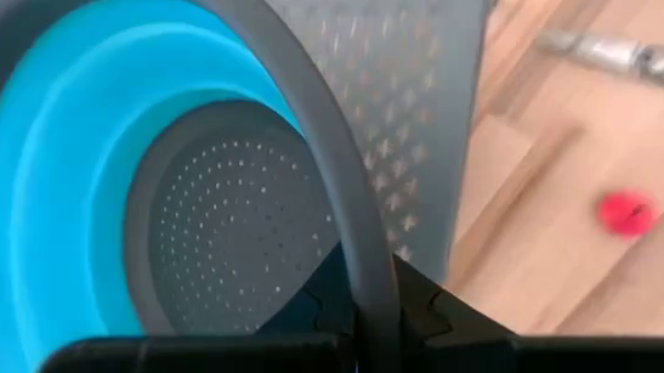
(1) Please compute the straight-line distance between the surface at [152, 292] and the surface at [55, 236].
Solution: approx 4.9 cm
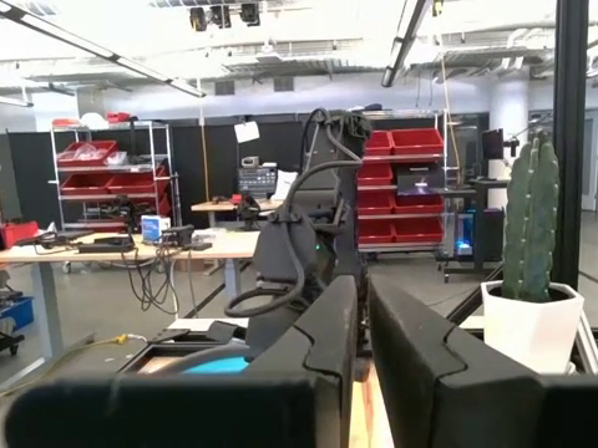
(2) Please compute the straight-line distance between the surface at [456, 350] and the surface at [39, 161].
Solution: approx 605.2 cm
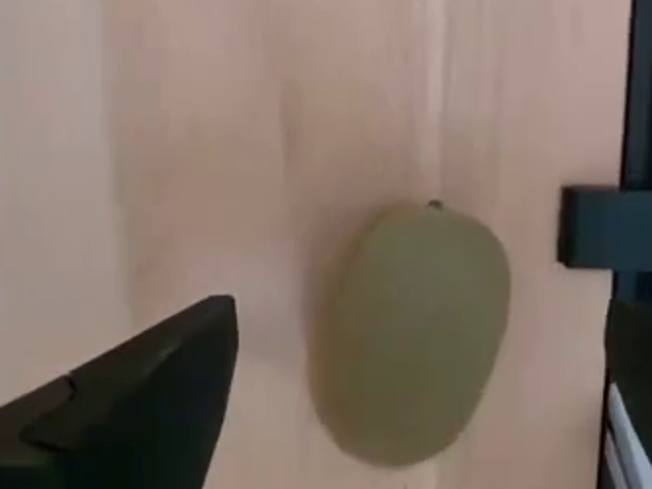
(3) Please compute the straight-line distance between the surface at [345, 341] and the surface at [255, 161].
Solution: approx 6.3 cm
